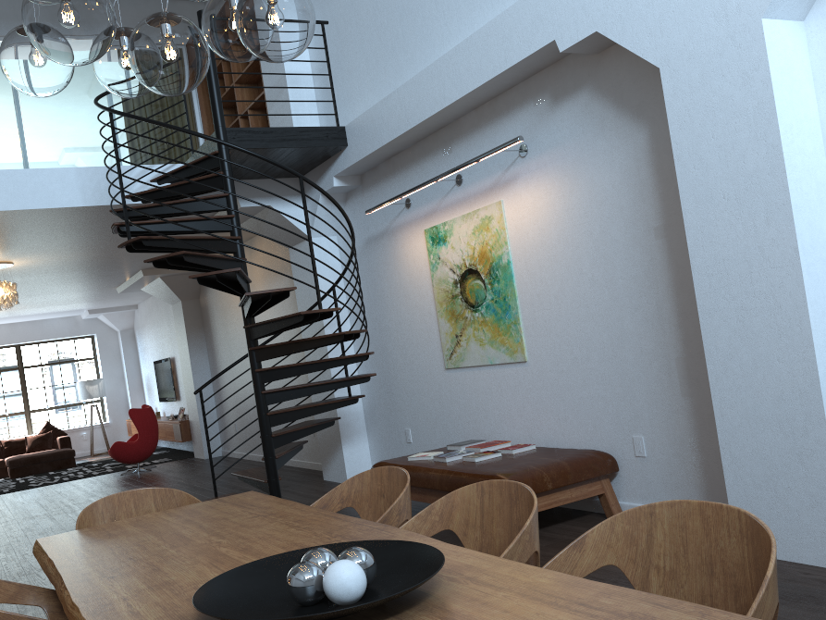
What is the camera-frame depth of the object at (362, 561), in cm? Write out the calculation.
Edge pixels: (343, 550), (375, 577)
Physical size across the line of sight ≈ 9.9 cm
Size in pixels = √((375 - 343)² + (577 - 550)²) = 42 px
Focal length ≈ 820 px
Depth = focal length × physical size / size in pixels = 820 × 9.9 / 42 = 193.3 cm
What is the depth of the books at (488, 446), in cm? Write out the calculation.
Edge pixels: (465, 448), (511, 443)
Physical size across the line of sight ≈ 34.6 cm
Size in pixels = √((511 - 465)² + (448 - 443)²) = 46 px
Depth = focal length × physical size / size in pixels = 820 × 34.6 / 46 = 616.8 cm
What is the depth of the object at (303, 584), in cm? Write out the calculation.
Edge pixels: (305, 562), (305, 606)
Physical size across the line of sight ≈ 10.2 cm
Size in pixels = 606 - 562 = 44 px
Depth = focal length × physical size / size in pixels = 820 × 10.2 / 44 = 190.1 cm
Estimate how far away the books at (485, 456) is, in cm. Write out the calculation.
Edge pixels: (463, 459), (501, 453)
Physical size across the line of sight ≈ 27.3 cm
Size in pixels = √((501 - 463)² + (459 - 453)²) = 38 px
Depth = focal length × physical size / size in pixels = 820 × 27.3 / 38 = 589.1 cm
